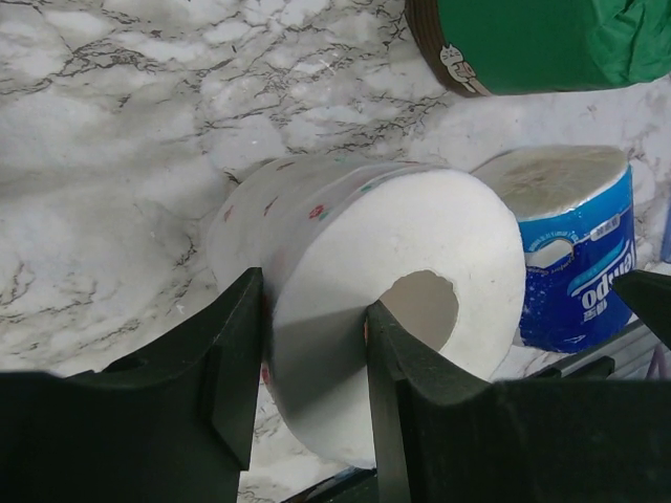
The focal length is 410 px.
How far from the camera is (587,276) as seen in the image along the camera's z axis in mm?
245

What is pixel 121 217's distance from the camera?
210mm

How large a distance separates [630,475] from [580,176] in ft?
0.843

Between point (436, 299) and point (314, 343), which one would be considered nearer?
point (314, 343)

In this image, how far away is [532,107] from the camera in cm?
33.0

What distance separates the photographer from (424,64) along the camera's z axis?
0.893 ft

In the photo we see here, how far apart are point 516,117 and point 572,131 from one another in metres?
0.077

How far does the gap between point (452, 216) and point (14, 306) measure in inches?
8.21

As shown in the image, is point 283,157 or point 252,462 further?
point 283,157

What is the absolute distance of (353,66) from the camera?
0.249 metres

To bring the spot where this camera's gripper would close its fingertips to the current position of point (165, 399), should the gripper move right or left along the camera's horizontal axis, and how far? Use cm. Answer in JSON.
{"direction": "left", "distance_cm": 1.9}

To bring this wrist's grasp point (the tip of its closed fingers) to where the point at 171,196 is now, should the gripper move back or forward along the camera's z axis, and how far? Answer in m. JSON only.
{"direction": "forward", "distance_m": 0.070}

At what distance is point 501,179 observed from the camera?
0.921ft

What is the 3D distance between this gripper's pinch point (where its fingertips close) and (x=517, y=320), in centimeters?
8.4

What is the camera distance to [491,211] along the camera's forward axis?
0.146 metres

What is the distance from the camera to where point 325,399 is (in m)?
0.138

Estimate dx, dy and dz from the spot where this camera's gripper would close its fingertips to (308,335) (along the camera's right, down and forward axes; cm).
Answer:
(-0.3, 0.6, -2.1)

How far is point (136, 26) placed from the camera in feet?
0.633

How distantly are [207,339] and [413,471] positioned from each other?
4.9 cm

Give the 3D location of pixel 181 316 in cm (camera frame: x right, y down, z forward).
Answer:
(-9.1, 3.5, 23.8)

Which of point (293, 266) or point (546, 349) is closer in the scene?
point (293, 266)

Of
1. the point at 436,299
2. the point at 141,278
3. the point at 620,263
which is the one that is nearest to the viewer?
the point at 436,299

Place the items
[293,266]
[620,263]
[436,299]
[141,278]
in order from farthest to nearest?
[620,263] > [141,278] > [436,299] > [293,266]

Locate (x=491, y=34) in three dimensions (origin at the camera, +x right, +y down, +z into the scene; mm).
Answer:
(82, -120, 218)

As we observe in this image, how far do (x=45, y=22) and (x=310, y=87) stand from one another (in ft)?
0.420

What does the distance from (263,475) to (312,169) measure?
0.230 meters

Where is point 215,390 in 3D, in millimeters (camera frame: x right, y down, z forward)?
(-21, 23, 71)
